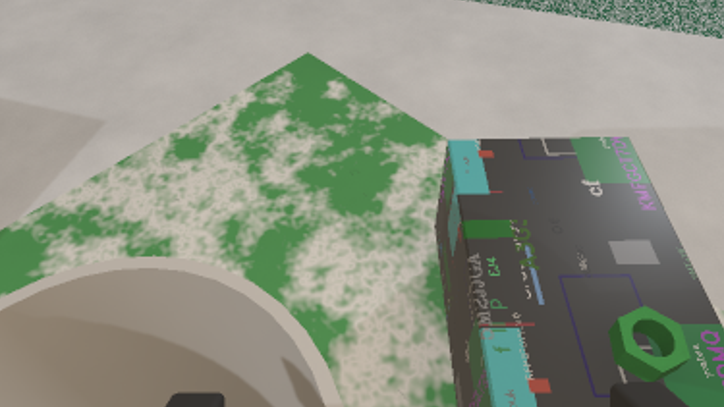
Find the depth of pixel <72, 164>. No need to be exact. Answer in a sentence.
Pixel <72, 164> has a depth from the camera of 11in.

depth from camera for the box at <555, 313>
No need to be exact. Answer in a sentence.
The depth of the box at <555, 313> is 6in.

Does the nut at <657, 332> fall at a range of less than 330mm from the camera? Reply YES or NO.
YES

